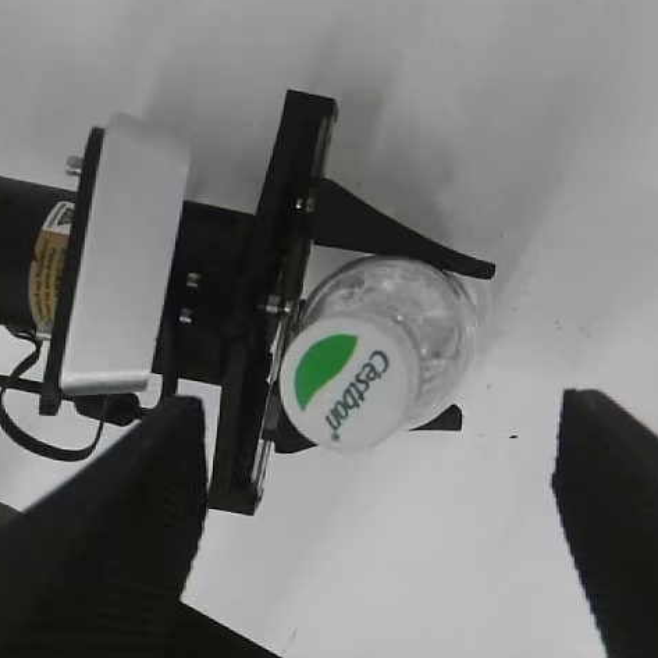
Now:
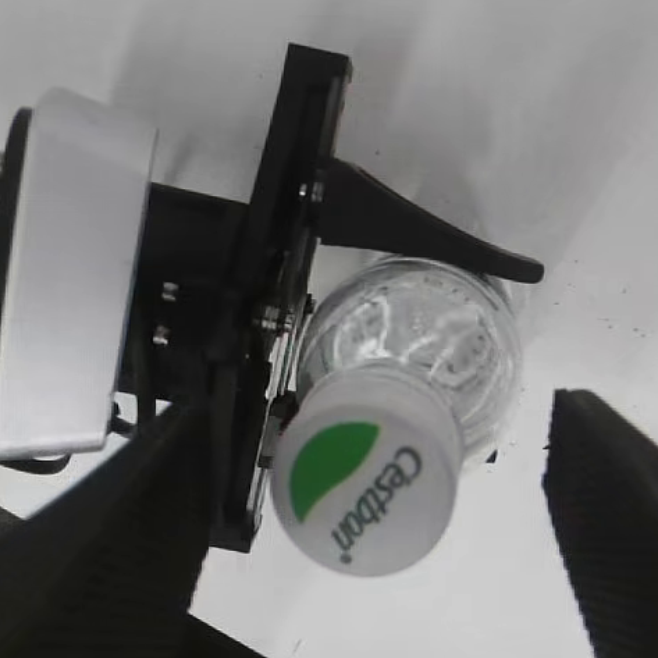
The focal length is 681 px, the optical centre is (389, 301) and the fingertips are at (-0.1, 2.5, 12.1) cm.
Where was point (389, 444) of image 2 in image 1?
[365, 349]
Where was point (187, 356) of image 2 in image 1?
[205, 337]
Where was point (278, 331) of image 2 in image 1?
[279, 315]
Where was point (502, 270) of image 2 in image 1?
[462, 267]
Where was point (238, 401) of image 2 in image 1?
[246, 376]
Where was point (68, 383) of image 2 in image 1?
[125, 330]
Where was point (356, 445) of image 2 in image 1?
[342, 351]
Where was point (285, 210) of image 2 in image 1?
[284, 221]
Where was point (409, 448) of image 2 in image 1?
[380, 351]
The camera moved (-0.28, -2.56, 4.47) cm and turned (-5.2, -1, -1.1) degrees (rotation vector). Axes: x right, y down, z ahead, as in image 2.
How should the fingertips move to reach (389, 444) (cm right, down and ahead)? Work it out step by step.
In image 1: (365, 349)
Lens distortion: small
With the camera's turn undone = (365, 349) rotated by (5.2, 1, 1.1) degrees = (377, 287)
Parallax in y = 287 - 444 = -157 px
Pixels from centre = 287 - 301 = -14 px
Depth = (focal length × move down - pixels from centre × move ahead) / parallax = (681 × (-2.56) - (-14) × 4.47) / (-157) = (-1743.36 - (-62.58)) / (-157) = -1680.78 / (-157) = 10.7 cm
Right of the camera = (x - centre x) × depth / focal length = (389 - 389) × 10.7 / 681 = 0.0 cm
Down from the camera = (y - centre y) × depth / focal length = (444 - 301) × 10.7 / 681 = 2.2 cm
From the fingertips = (right, down, depth) - fingertips = (0.0, 2.2, 10.7) - (-0.1, 2.5, 12.1) = (0.1, -0.3, -1.4) cm
Would closing now pinch that exact spot? yes
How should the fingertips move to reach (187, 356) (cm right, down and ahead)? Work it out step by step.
In image 1: (205, 337)
Lens distortion: small
With the camera's turn undone = (205, 337) rotated by (5.2, 1, 1.1) degrees = (218, 272)
Parallax in y = 272 - 356 = -84 px
Pixels from centre = 272 - 301 = -29 px
Depth = (focal length × move down - pixels from centre × move ahead) / parallax = (681 × (-2.56) - (-29) × 4.47) / (-84) = (-1743.36 - (-129.63)) / (-84) = -1613.73 / (-84) = 19.2 cm
Right of the camera = (x - centre x) × depth / focal length = (187 - 389) × 19.2 / 681 = -5.7 cm
Down from the camera = (y - centre y) × depth / focal length = (356 - 301) × 19.2 / 681 = 1.6 cm
From the fingertips = (right, down, depth) - fingertips = (-5.7, 1.6, 19.2) - (-0.1, 2.5, 12.1) = (-5.6, -0.9, 7.1) cm
Would closing now pinch that exact spot? no
